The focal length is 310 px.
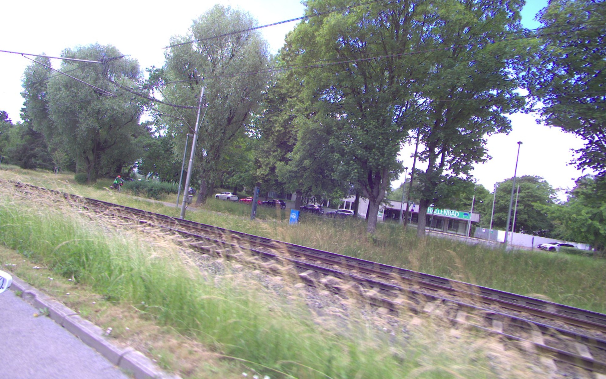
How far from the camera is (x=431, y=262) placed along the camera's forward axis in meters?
14.9

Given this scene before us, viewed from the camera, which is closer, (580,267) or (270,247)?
(270,247)

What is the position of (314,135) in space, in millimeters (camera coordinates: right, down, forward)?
(695, -4228, 21927)

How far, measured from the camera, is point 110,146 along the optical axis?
136 ft

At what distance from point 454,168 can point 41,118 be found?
158 feet

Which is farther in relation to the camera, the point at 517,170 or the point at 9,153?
the point at 9,153

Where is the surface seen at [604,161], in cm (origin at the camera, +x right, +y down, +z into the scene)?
(1353, -159, 1404)

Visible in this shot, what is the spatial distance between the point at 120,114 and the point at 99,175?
19095mm

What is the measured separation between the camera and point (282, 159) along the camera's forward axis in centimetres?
2453

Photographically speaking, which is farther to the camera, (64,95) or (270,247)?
(64,95)

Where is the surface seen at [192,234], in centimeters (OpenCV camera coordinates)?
(-427, 134, 1183)

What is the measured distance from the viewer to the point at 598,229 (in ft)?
80.0

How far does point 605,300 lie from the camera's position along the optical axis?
1153 centimetres

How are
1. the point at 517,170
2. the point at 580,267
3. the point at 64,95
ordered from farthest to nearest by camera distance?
the point at 64,95, the point at 517,170, the point at 580,267

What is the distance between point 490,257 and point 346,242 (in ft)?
22.6

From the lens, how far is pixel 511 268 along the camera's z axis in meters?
13.3

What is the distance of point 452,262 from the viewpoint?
575 inches

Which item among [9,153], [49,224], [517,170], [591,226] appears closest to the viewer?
[49,224]

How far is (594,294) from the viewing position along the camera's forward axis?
1186 centimetres

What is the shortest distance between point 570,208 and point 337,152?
22.0 m

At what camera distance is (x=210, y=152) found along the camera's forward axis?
2788 centimetres

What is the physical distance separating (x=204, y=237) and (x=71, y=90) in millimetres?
35278

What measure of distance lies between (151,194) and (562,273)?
3353 cm
